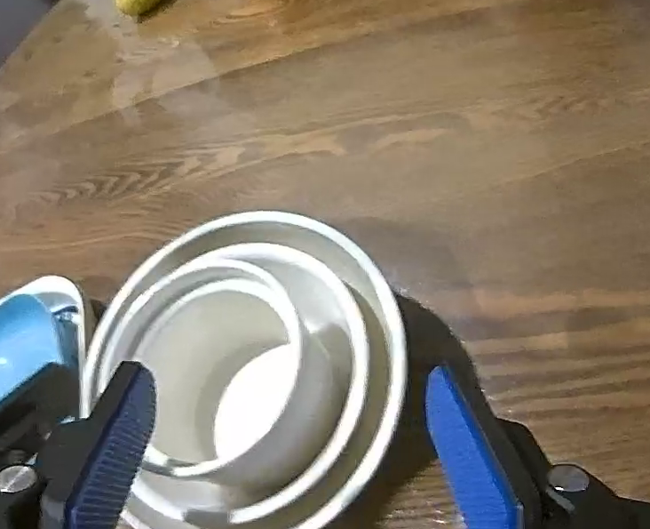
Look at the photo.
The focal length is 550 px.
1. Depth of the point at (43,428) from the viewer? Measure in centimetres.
Depth: 13.0 centimetres.
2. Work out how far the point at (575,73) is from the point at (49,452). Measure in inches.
Somewhere around 11.7 inches.
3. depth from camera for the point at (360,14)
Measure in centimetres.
Close to 35.3 centimetres.
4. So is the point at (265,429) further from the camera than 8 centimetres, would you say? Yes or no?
Yes.
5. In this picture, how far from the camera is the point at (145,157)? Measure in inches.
Close to 14.3 inches.
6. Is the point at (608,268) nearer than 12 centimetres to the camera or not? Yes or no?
No.
